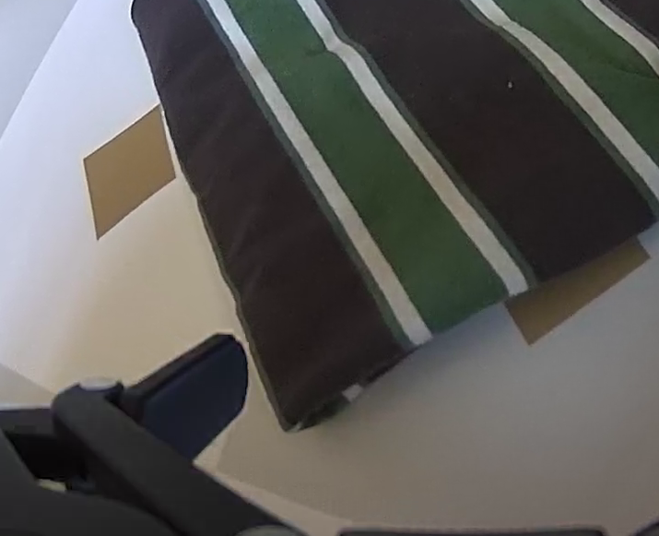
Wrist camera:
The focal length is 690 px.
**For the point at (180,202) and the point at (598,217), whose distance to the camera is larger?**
The point at (180,202)

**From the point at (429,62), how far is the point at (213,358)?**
0.123 metres

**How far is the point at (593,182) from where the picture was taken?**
0.181 metres

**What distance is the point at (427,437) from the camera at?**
0.189 metres

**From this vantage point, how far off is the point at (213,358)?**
0.137 metres

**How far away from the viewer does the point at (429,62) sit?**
0.210 metres

